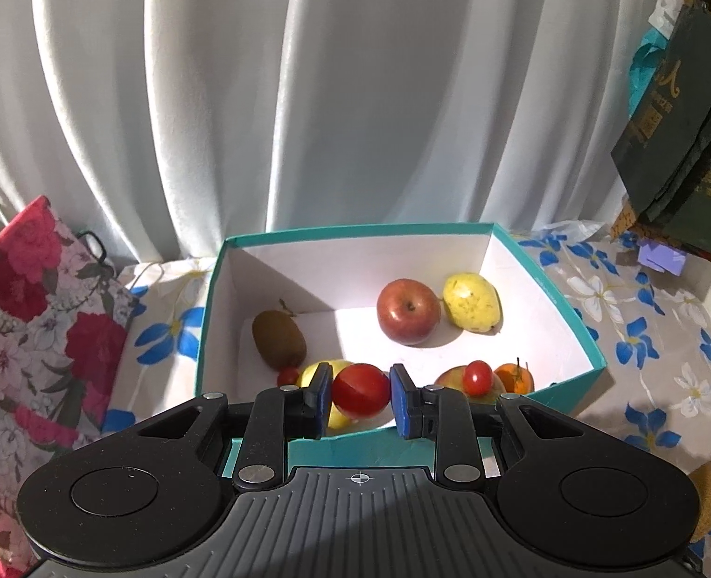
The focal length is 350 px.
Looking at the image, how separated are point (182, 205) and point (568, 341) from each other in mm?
449

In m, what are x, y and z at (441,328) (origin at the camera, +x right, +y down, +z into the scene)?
(0.096, 0.045, 0.381)

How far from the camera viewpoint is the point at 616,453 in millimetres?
53

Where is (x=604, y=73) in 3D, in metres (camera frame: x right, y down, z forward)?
(0.399, -0.346, 0.370)

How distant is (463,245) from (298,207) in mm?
215

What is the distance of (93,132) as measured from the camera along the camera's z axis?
11.61 inches

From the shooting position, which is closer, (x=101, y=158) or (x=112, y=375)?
(x=112, y=375)

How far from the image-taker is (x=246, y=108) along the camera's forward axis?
34.3 centimetres

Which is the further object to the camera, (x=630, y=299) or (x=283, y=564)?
(x=630, y=299)

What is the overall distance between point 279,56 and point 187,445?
384 millimetres

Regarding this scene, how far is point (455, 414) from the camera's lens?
3.31 inches

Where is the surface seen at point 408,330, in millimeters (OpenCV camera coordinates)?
(51, 40, 333)

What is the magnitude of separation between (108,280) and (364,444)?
35.2 cm

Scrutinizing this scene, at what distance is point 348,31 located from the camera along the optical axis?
12.01 inches

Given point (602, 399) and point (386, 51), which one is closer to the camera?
point (602, 399)

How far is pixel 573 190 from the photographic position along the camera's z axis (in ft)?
1.747

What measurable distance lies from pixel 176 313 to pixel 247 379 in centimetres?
14.0

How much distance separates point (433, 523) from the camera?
49mm

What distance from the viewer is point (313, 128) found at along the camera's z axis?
374 mm

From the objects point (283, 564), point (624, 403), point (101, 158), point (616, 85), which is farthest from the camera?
point (616, 85)

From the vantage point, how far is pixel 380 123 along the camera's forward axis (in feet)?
1.329

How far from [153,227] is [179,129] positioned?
0.170 m

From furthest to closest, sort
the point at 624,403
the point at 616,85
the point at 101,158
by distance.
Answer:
1. the point at 616,85
2. the point at 101,158
3. the point at 624,403
